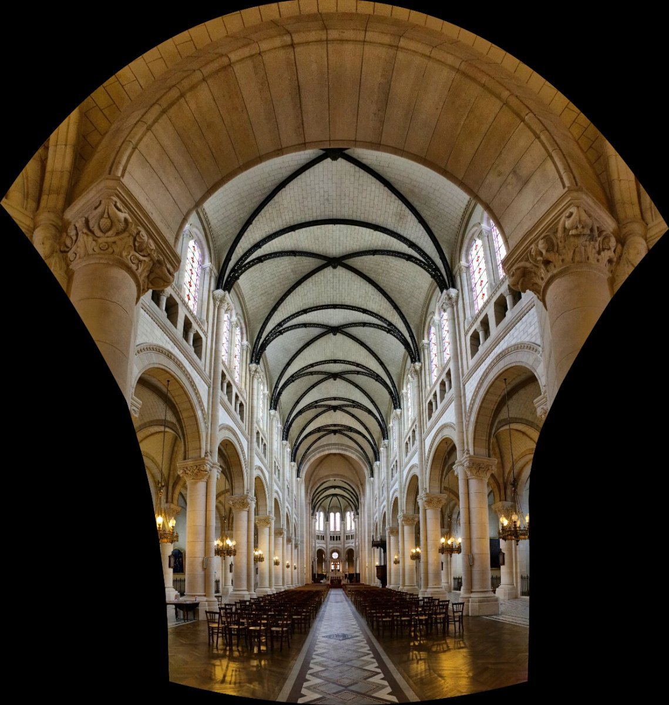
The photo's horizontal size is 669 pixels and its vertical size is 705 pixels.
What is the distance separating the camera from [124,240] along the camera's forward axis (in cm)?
839

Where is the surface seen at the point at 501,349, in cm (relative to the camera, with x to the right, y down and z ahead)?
(500, -10, 1644)

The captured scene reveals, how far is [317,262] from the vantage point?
26906 mm

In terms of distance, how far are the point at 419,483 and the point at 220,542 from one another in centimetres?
964

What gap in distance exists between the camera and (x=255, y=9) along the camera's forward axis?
1034cm

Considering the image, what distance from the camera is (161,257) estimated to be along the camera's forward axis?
9.16 metres

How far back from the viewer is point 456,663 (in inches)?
372

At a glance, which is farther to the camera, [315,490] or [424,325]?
[315,490]

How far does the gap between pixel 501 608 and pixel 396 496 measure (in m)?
15.9

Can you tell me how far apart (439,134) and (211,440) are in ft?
42.1

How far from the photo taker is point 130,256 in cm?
845

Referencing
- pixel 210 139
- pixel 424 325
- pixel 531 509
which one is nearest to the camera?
pixel 531 509

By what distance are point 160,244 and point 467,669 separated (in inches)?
338

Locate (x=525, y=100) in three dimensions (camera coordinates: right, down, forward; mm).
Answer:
(3160, -4153, 9047)

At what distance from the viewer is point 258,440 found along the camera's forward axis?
102 ft

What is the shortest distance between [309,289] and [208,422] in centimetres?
1203

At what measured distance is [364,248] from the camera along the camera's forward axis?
25.1 m

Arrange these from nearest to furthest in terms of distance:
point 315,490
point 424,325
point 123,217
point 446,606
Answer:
point 123,217, point 446,606, point 424,325, point 315,490

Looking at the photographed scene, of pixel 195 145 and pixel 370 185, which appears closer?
pixel 195 145

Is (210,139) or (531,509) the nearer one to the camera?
(531,509)

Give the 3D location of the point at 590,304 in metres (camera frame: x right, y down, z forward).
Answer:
(3.81, -0.72, 8.16)

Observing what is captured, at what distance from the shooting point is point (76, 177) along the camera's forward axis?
30.3 feet

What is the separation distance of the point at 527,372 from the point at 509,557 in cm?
1474
